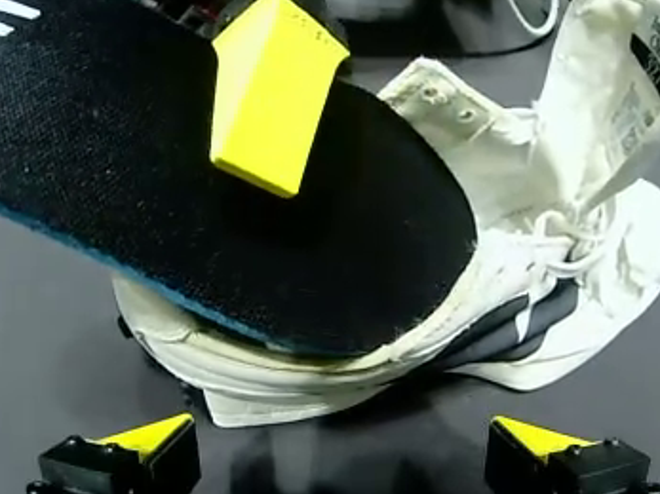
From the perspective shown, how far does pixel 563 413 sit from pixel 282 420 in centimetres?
14.7

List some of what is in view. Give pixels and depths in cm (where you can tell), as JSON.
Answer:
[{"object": "shoe", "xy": [525, 263]}, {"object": "insole", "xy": [111, 149], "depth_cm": 6.1}]

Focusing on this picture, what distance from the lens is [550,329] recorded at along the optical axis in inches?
6.48

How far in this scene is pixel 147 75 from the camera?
6.7 centimetres

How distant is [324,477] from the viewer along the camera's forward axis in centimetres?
16.6

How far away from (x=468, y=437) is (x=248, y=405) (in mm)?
107

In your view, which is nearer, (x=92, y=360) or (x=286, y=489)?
(x=286, y=489)

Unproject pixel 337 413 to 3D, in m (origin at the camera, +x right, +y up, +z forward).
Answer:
(0.003, -0.080, 0.182)

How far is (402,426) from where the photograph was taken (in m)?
0.178

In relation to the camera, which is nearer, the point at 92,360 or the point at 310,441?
the point at 310,441

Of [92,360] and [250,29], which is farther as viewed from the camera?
[92,360]

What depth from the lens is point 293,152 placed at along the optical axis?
0.077 metres

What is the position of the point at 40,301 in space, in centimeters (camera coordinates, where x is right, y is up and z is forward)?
(-19.1, -3.1, 21.3)

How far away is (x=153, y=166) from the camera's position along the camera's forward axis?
67 mm

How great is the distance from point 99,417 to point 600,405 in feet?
0.909

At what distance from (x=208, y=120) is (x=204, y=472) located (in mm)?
166

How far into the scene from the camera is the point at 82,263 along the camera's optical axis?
227 millimetres

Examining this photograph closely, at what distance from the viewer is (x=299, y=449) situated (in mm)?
173
